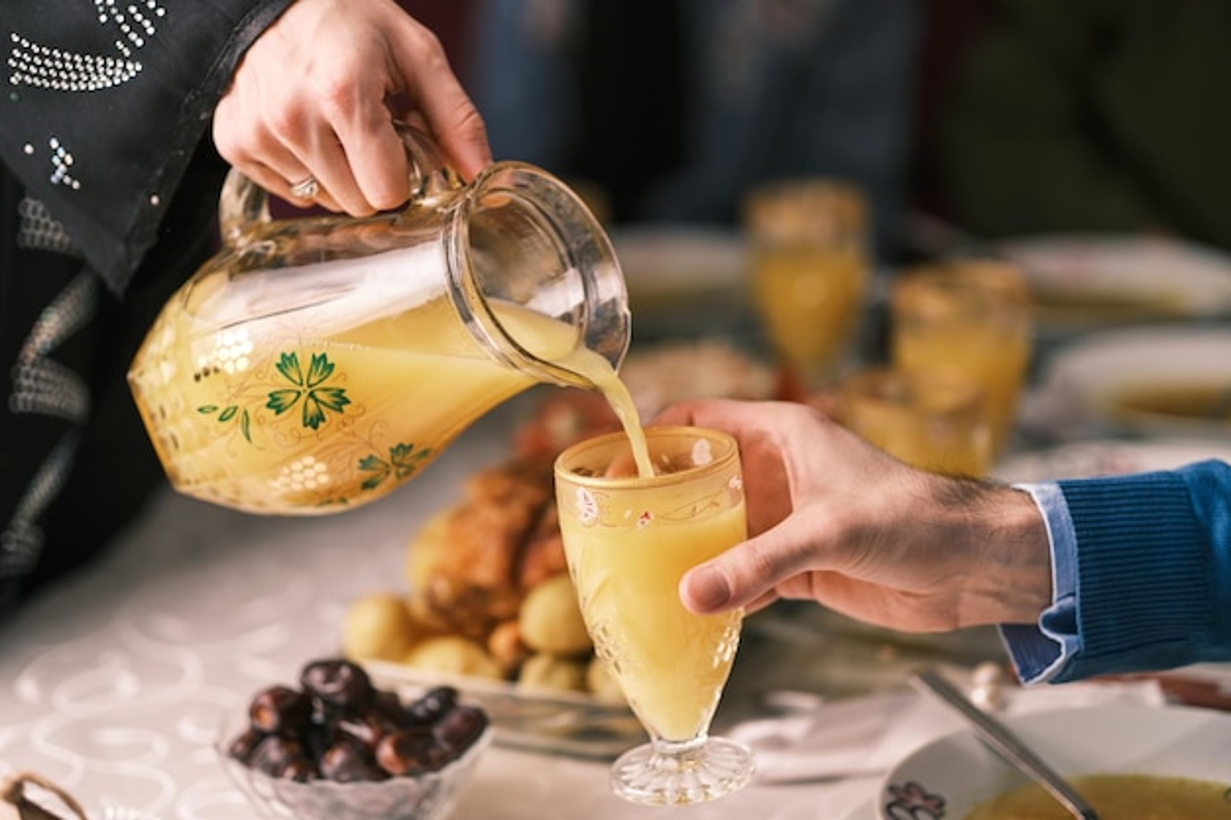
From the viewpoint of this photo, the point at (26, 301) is 130.0 centimetres away.
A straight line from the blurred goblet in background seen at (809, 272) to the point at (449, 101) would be 66.8 centimetres long.
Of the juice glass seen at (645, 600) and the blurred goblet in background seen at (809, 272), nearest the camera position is the juice glass.
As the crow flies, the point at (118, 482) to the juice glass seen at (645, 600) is 47.6 centimetres.
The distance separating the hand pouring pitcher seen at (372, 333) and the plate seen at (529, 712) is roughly 22.3 centimetres.
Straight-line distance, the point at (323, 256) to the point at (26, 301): 30.3 centimetres.
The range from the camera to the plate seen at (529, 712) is 117.2 centimetres.
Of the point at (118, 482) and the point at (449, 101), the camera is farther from the point at (118, 482).
